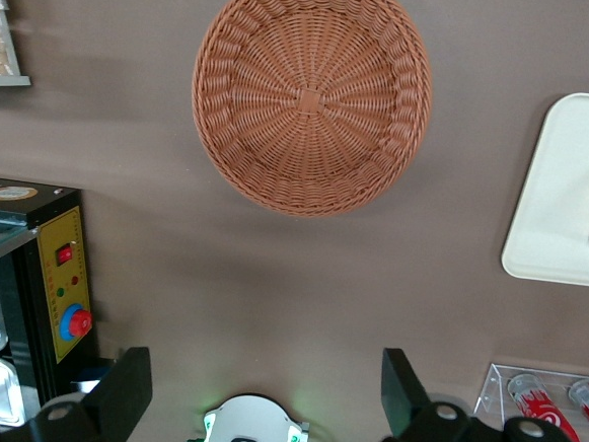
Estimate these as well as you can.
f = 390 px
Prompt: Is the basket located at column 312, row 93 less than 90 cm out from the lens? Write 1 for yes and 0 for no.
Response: 1

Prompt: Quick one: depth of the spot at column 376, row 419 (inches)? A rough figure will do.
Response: approx. 28 in

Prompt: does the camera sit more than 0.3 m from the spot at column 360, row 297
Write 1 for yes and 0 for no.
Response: 1

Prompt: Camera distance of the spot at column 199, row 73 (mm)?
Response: approx. 482 mm

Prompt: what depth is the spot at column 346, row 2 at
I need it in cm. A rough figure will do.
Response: approx. 46 cm

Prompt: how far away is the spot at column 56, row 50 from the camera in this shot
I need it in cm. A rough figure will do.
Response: approx. 54 cm

